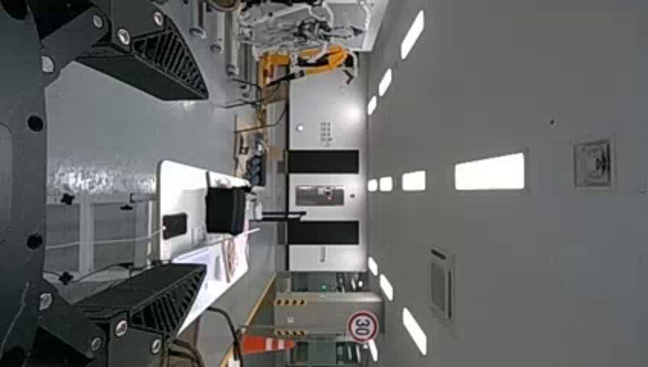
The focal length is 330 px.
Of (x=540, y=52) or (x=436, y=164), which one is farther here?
(x=436, y=164)

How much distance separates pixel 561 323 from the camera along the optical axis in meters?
2.044

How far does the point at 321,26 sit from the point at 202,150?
6.376ft

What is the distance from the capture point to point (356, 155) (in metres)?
9.101

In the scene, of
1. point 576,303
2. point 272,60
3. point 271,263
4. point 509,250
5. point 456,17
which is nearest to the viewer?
point 576,303

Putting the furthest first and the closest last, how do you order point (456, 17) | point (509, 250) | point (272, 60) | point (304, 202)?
point (304, 202) → point (272, 60) → point (456, 17) → point (509, 250)

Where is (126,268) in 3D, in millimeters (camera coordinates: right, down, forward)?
(-685, 298, 1134)

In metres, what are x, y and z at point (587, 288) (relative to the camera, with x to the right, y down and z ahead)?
(1.477, 0.596, 1.838)

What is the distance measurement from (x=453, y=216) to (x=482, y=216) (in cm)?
69.4

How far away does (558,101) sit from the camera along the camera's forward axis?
82.22 inches

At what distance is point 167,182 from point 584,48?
2.297m

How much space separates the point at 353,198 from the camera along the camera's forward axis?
9.173 metres

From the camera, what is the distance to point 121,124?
77.48 inches

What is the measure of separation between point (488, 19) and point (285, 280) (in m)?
7.672

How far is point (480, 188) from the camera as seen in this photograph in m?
3.065

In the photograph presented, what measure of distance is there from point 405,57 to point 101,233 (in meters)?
5.547

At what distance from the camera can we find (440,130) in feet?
13.764

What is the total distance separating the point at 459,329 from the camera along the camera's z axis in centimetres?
357.7

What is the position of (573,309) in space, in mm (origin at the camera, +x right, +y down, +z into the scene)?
(1477, 756, 1940)

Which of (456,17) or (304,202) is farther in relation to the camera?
(304,202)

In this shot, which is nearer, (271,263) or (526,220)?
(526,220)

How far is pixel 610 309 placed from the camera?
169.6 centimetres

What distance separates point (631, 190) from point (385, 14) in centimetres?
641.1
